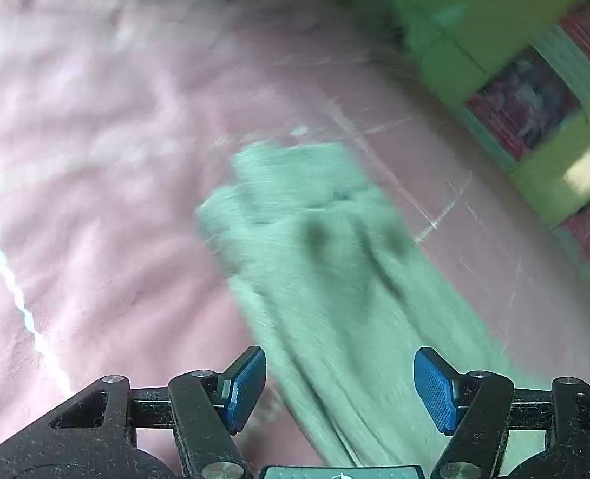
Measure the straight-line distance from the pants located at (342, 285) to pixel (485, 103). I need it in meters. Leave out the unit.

1.852

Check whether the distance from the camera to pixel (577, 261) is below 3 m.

Yes.

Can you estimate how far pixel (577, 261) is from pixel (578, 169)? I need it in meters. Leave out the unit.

0.474

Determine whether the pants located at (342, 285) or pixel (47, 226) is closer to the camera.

pixel (47, 226)

